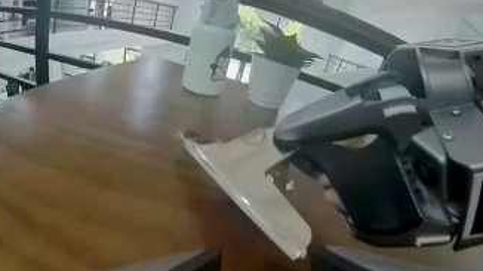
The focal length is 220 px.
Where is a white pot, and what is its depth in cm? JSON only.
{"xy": [277, 61], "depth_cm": 40.8}
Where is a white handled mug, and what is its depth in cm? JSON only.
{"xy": [212, 55], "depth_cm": 38.0}
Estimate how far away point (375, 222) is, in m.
0.13
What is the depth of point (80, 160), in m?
0.17
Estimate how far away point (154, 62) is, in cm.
52.6
